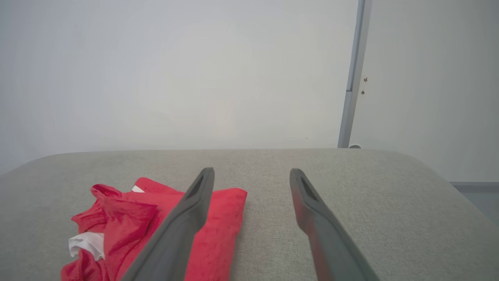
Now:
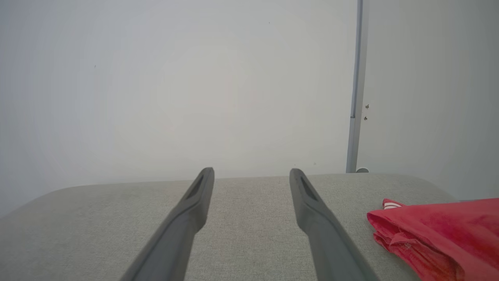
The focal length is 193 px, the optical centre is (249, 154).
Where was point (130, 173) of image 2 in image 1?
[119, 142]
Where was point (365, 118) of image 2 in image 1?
[362, 92]
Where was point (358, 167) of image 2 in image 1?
[351, 141]
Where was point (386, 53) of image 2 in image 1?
[391, 20]
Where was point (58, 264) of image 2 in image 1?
[37, 226]
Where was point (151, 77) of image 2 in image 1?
[135, 38]
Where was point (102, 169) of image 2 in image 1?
[90, 137]
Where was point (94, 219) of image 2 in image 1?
[76, 184]
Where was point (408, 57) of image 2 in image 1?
[414, 25]
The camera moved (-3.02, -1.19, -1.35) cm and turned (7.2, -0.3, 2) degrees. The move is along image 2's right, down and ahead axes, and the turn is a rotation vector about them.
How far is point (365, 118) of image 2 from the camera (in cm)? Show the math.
Match in image 1: (362, 92)
Lens distortion: small
Without the rotation = (362, 92) rotated by (-7.2, 0.3, -2) degrees = (358, 114)
Disparity in x = 358 - 365 = -7 px, too small to triangulate
Estimated depth ≈ 62.2 cm
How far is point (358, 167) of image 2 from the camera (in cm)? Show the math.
Match in image 1: (351, 141)
Lens distortion: small
Without the rotation = (351, 141) rotated by (-7.2, 0.3, -2) degrees = (352, 162)
Disparity in x = 352 - 358 = -6 px, too small to triangulate
Estimated depth ≈ 67.6 cm
